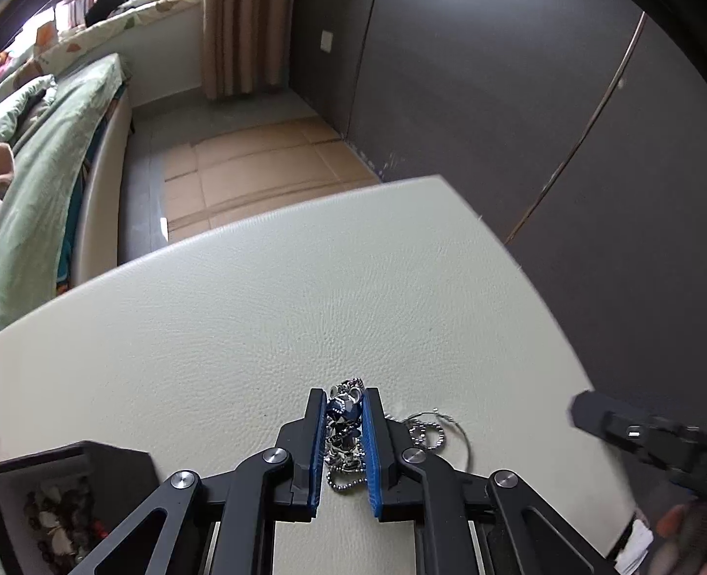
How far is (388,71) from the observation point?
722mm

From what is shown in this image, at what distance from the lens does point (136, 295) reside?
159 mm

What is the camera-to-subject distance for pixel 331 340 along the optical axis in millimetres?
166

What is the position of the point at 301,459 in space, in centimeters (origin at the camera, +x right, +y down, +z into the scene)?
(-1.4, 4.7, 7.3)

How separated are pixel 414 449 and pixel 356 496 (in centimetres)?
7.2

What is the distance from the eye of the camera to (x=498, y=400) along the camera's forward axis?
0.16m

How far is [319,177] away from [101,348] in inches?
35.06

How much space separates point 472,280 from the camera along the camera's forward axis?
0.20m

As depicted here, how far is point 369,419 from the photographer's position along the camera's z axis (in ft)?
0.31

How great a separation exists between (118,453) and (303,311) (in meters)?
0.13

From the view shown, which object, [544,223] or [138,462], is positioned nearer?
[138,462]

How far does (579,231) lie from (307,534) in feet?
1.93

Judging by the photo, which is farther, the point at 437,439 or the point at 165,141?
the point at 165,141

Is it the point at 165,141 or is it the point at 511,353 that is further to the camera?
the point at 165,141

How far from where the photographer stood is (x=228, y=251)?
18.8cm

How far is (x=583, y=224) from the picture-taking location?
0.42 m

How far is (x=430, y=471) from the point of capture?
69mm

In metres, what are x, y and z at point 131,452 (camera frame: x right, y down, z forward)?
(-0.103, 0.073, 0.096)

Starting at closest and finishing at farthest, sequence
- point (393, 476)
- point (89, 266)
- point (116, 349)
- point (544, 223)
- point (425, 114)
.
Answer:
point (393, 476)
point (116, 349)
point (89, 266)
point (544, 223)
point (425, 114)

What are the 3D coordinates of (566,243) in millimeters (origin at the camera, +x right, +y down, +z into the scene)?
(403, -94, 464)

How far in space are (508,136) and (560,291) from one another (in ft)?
1.08

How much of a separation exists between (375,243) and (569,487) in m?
0.22

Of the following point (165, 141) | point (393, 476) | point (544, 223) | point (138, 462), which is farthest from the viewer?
point (165, 141)
